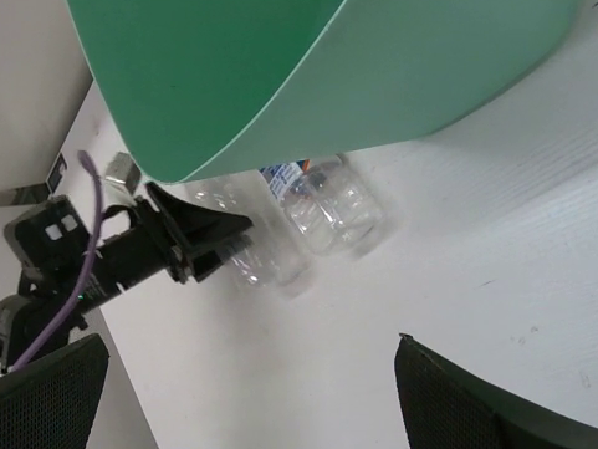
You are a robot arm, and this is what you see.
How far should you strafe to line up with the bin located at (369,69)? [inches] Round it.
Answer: right: 2 in
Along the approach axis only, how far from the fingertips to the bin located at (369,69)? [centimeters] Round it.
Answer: 13 cm
